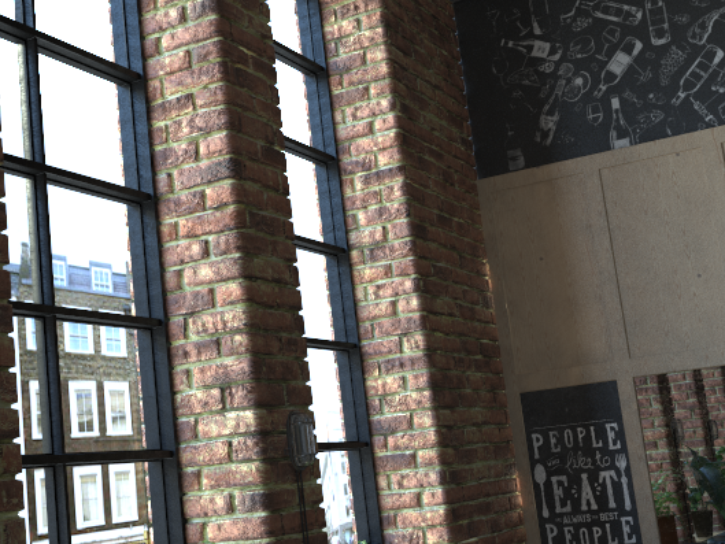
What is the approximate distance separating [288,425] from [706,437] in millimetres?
2027

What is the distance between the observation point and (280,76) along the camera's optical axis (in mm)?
4158

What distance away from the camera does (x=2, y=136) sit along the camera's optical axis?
8.99ft

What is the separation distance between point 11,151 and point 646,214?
8.90 ft

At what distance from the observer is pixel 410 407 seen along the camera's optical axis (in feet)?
13.6

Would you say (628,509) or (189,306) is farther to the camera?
(628,509)

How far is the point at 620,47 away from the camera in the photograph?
4826 mm

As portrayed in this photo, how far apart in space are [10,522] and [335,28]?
2722 mm

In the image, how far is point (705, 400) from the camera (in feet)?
14.9

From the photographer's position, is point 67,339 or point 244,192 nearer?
point 67,339

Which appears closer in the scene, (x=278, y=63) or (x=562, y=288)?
(x=278, y=63)

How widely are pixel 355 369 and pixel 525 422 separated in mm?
904

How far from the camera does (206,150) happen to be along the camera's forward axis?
317cm

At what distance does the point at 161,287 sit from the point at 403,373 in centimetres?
127

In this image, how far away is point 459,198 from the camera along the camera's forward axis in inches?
187

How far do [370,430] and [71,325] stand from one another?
1590 mm

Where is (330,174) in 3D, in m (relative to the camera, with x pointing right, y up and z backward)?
(-0.12, 0.35, -4.36)

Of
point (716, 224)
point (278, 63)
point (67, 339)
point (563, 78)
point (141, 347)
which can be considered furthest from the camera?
point (563, 78)

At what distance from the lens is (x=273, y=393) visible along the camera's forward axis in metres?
3.10

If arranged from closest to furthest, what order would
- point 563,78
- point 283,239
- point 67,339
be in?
point 67,339, point 283,239, point 563,78

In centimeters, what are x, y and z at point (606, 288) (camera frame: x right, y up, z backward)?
(93, -6, -472)

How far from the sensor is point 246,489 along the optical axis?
3021 millimetres

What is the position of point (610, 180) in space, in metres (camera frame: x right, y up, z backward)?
(0.96, 0.36, -4.77)
